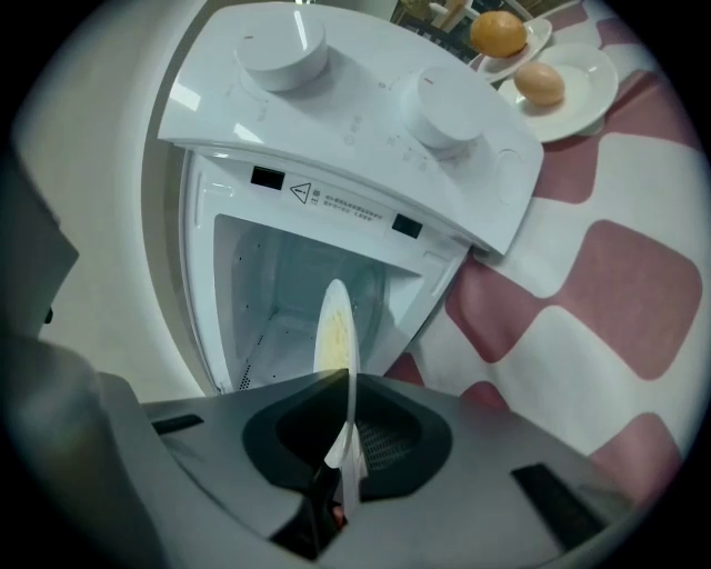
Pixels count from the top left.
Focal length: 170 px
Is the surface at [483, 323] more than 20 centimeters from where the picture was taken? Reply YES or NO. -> NO
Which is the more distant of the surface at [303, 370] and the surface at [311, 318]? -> surface at [311, 318]
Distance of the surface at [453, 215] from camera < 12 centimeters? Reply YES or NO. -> YES
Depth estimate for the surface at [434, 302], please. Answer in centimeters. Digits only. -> 15.9
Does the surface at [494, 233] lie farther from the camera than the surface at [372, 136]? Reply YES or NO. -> YES
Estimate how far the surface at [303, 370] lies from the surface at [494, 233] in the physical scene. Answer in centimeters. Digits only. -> 38.3
